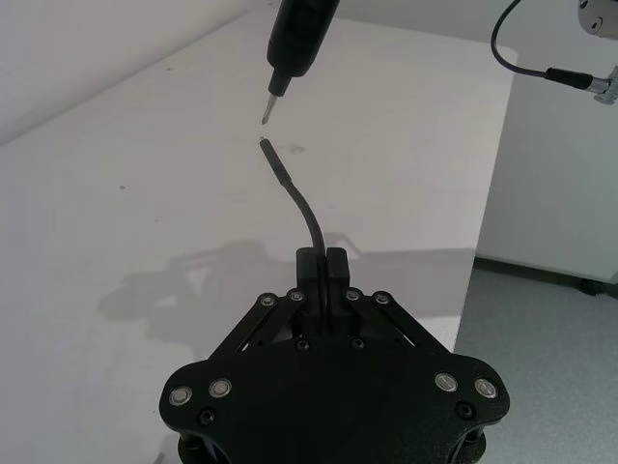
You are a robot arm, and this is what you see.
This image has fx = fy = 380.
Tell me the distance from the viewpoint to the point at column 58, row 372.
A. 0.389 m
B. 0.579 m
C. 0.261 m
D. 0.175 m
C.

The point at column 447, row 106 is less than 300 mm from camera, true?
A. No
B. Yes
A.

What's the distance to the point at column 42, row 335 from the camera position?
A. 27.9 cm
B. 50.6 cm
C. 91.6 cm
A.

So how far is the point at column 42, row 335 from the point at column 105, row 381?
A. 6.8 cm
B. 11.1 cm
A.

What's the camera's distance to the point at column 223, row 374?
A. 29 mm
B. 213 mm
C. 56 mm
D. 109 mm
D.

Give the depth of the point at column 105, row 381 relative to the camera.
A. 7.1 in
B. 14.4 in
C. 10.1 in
C.

